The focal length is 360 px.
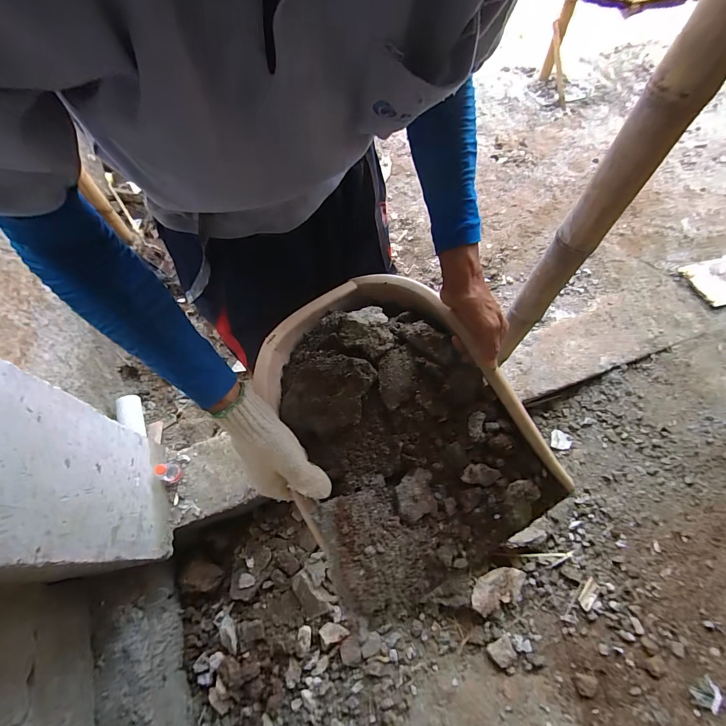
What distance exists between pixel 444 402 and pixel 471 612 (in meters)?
0.941

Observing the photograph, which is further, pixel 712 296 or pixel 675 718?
pixel 712 296

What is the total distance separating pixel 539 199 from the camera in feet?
5.878

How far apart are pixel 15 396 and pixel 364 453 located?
674mm

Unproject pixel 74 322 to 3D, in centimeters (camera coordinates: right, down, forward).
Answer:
(-110.5, -15.5, 136.3)

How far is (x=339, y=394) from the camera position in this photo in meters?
0.489

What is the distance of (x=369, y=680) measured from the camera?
1060mm

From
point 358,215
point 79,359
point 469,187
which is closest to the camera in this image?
point 469,187

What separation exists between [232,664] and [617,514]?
1.275 m

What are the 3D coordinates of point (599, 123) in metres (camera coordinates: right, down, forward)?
(1.435, -1.451, 2.159)

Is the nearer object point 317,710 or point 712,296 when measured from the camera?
point 317,710

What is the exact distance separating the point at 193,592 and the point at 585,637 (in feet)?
3.946

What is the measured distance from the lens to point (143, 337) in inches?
13.85

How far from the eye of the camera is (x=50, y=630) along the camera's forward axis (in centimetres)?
81.9

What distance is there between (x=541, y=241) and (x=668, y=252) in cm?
62.2

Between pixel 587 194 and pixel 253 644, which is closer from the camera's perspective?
pixel 587 194

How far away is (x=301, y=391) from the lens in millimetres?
517

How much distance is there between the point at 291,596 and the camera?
113.6 cm

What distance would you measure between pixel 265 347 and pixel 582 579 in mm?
1174

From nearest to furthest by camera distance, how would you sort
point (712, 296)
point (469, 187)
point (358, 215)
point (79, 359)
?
1. point (469, 187)
2. point (358, 215)
3. point (79, 359)
4. point (712, 296)

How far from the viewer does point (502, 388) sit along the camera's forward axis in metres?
0.469

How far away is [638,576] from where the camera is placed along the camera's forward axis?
106.1 cm

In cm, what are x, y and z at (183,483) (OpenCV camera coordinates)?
(-56.8, 38.3, 112.8)
